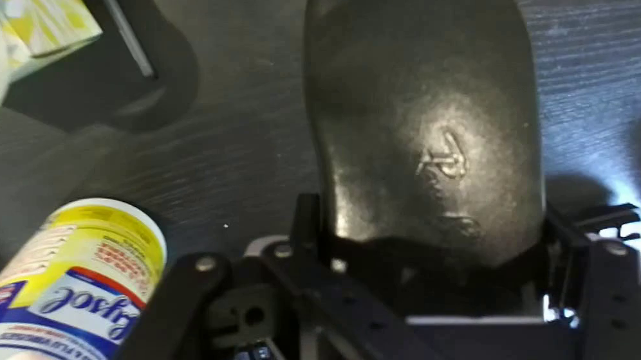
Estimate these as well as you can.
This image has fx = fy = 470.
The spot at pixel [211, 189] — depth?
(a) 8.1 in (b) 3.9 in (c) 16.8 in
(c)
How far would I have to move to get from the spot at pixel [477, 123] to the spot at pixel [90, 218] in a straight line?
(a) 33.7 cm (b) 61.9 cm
(a)
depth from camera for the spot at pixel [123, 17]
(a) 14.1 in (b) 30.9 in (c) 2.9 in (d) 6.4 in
(a)
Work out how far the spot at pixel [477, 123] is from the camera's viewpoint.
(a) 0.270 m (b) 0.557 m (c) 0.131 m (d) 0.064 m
(c)
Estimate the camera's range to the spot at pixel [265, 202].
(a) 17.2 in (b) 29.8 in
(a)
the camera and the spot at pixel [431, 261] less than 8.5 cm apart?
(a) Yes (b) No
(b)
